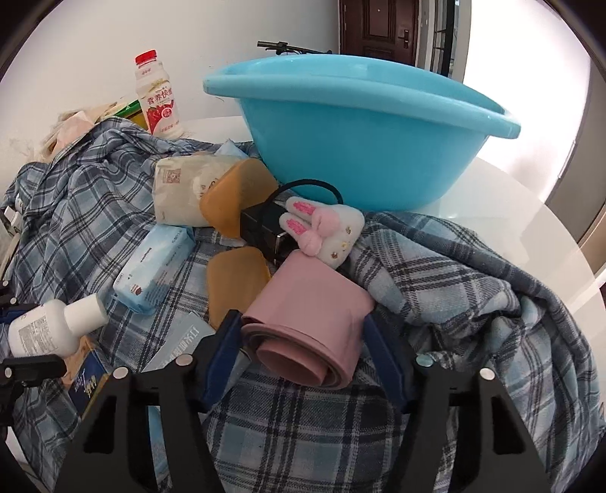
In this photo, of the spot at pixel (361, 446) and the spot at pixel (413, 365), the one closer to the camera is the spot at pixel (413, 365).
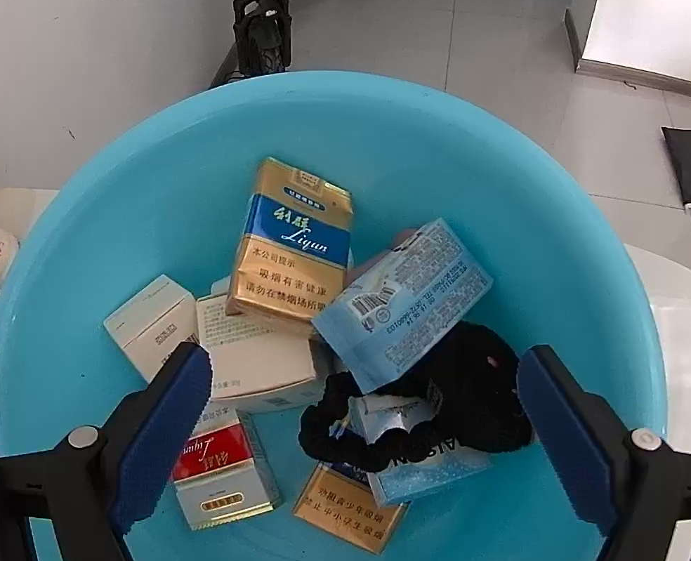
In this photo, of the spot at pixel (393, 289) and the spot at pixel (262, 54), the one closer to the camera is the spot at pixel (393, 289).
